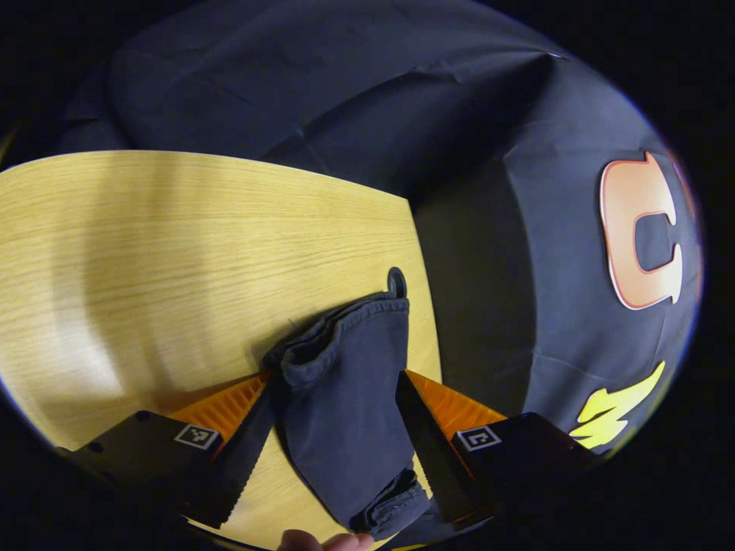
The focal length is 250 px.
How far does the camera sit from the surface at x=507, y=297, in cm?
33.1
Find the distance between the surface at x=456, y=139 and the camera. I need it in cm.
33.6
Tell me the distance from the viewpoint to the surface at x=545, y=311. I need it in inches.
11.8
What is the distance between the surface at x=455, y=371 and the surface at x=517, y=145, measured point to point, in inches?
17.9
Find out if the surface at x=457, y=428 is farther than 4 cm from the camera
Yep.
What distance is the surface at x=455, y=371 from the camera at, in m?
0.411
